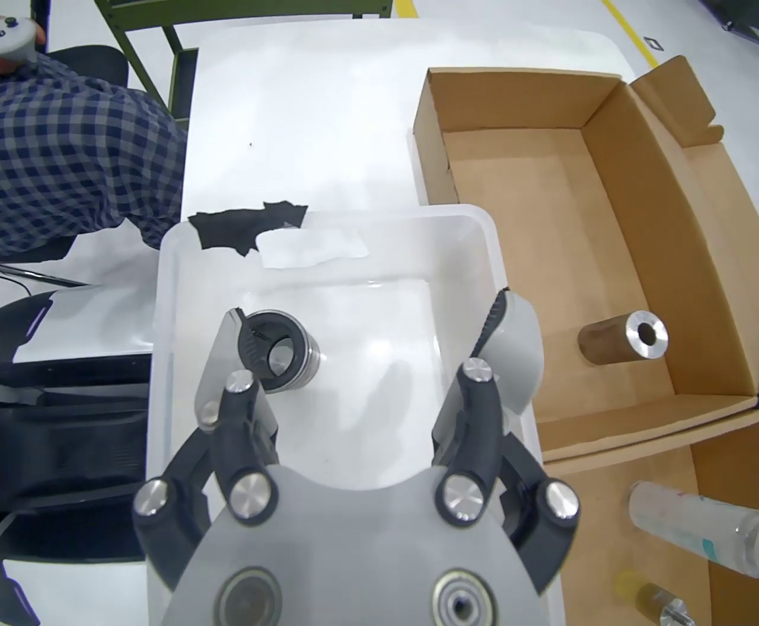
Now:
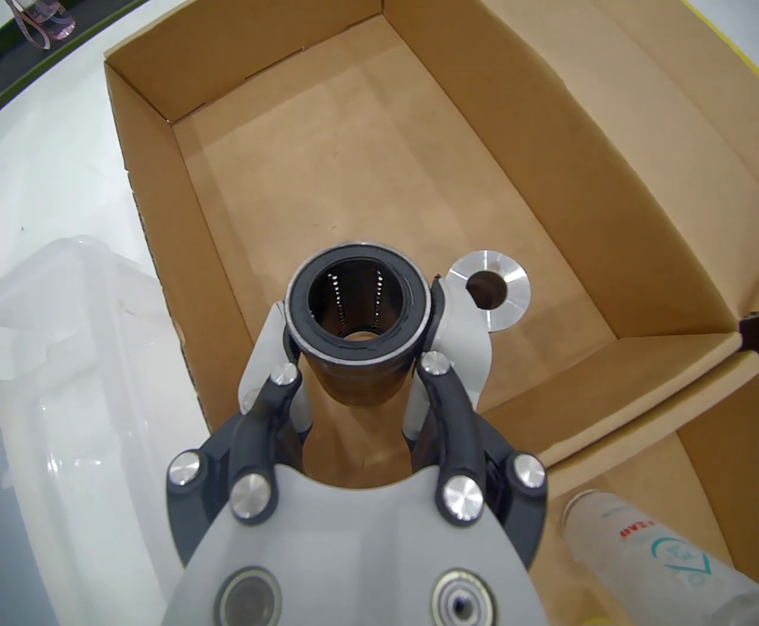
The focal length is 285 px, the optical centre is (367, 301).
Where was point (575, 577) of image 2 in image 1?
[624, 537]
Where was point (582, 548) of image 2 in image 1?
[642, 510]
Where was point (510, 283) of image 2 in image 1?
[659, 335]
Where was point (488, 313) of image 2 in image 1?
[646, 347]
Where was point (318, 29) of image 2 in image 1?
[542, 121]
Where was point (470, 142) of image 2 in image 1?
[619, 241]
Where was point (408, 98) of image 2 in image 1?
[587, 194]
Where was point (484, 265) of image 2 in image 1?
[647, 320]
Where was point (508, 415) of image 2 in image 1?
[623, 415]
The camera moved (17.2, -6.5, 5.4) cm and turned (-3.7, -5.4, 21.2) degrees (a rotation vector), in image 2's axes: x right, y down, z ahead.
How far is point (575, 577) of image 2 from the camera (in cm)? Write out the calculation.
Same point in image 1: (624, 537)
Lens distortion: too large to triangulate
Depth by eye ≈ 14.0 cm
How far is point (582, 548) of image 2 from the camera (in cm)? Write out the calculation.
Same point in image 1: (642, 510)
Lens distortion: too large to triangulate
Depth by eye ≈ 12.9 cm
